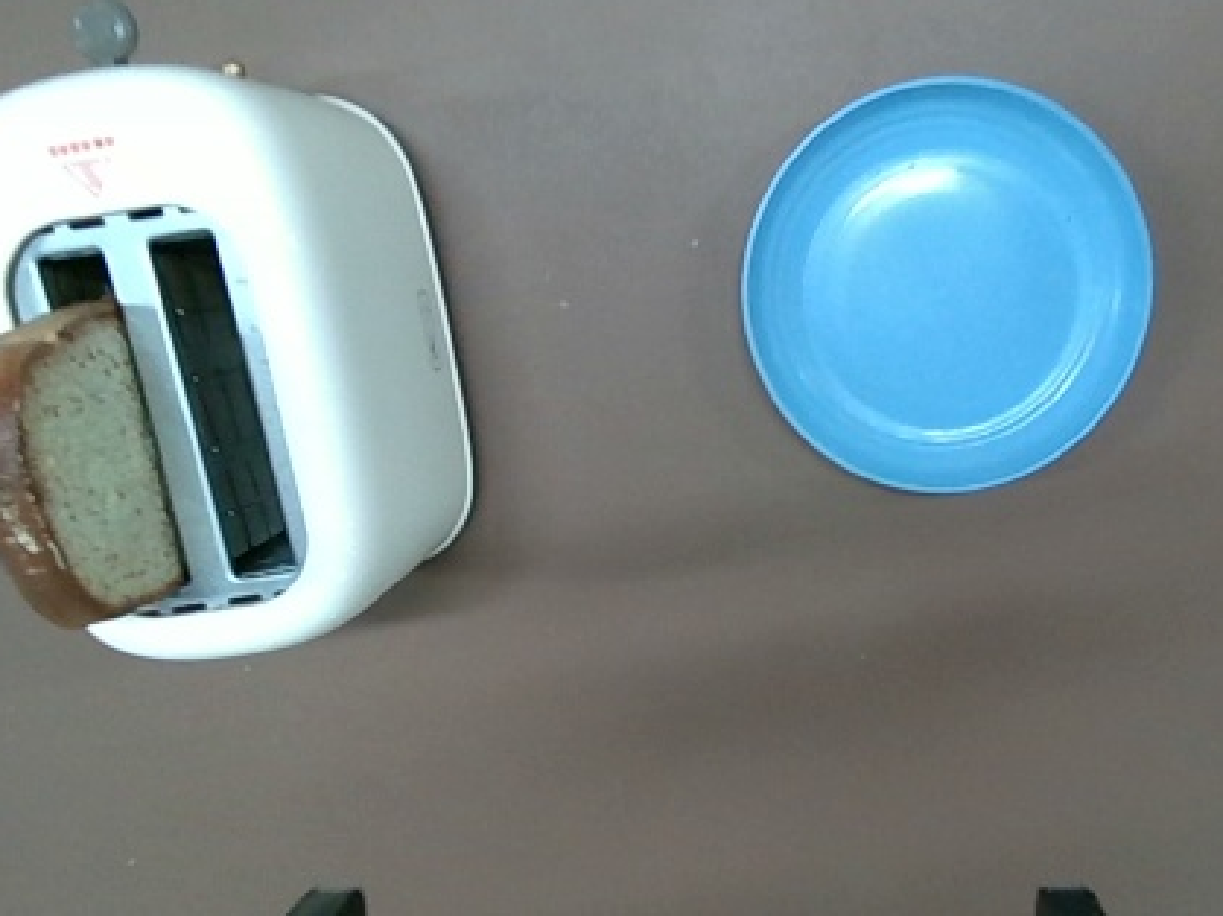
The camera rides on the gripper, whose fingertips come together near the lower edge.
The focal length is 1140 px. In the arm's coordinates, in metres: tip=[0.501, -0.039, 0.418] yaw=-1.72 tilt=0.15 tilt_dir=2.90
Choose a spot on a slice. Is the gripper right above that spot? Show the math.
Slice: pixel (56, 441)
Going straight down, the gripper lands at: (767, 405)
Gap right in the image ≈ -0.231 m
Gap up in the image ≈ 0.029 m (as if seen from straight overhead; perspective puts the point's pixel below the landing spot)
Image right, in the arm's axes = (cos(yaw), sin(yaw)) = (cos(-1.72), sin(-1.72)) = (-0.149, -0.989)
Image up, in the arm's axes = (-sin(yaw), cos(yaw)) = (0.989, -0.149)
Move = gap right * image right + gap up * image up = -0.231 * (-0.149, -0.989) + 0.029 * (0.989, -0.149) = (0.063, 0.224) m
New position = tip + move = (0.501, -0.039) + (0.063, 0.224) = (0.564, 0.185) m
Distance to move = sqrt(0.063^2 + 0.224^2) = 0.233 m
Lined up (within 0.02 m)? 0.233 >= 0.02, so no
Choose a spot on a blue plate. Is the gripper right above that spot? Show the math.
Blue plate: pixel (947, 269)
Going straight down, the gripper lands at: (767, 405)
Gap right in the image ≈ 0.090 m
Gap up in the image ≈ 0.068 m
Image right, in the arm's axes = (cos(yaw), sin(yaw)) = (cos(-1.72), sin(-1.72)) = (-0.149, -0.989)
Image up, in the arm's axes = (-sin(yaw), cos(yaw)) = (0.989, -0.149)
Move = gap right * image right + gap up * image up = 0.090 * (-0.149, -0.989) + 0.068 * (0.989, -0.149) = (0.054, -0.099) m
New position = tip + move = (0.501, -0.039) + (0.054, -0.099) = (0.555, -0.138) m
Distance to move = sqrt(0.054^2 + (-0.099)^2) = 0.113 m
Lined up (within 0.02 m)? 0.113 >= 0.02, so no
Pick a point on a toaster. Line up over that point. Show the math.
Toaster: pixel (246, 211)
Going straight down, the gripper lands at: (767, 405)
Gap right in the image ≈ -0.183 m
Gap up in the image ≈ 0.102 m
Image right, in the arm's axes = (cos(yaw), sin(yaw)) = (cos(-1.72), sin(-1.72)) = (-0.149, -0.989)
Image up, in the arm's axes = (-sin(yaw), cos(yaw)) = (0.989, -0.149)
Move = gap right * image right + gap up * image up = -0.183 * (-0.149, -0.989) + 0.102 * (0.989, -0.149) = (0.128, 0.166) m
New position = tip + move = (0.501, -0.039) + (0.128, 0.166) = (0.629, 0.127) m
Distance to move = sqrt(0.128^2 + 0.166^2) = 0.210 m
Already lined up (within 0.02 m)? 0.210 >= 0.02, so no
